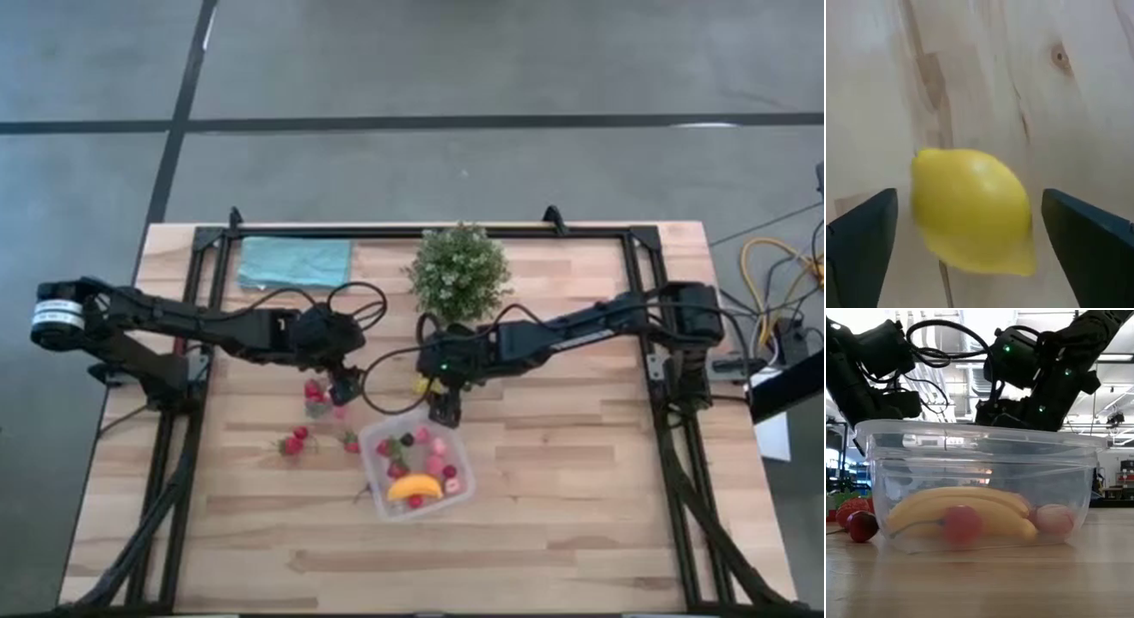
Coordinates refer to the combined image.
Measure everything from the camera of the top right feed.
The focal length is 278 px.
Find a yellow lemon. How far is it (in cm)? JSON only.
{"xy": [974, 212], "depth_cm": 9.0}
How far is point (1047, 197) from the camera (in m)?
0.104
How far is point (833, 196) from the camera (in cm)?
13.5
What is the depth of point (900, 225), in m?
0.131
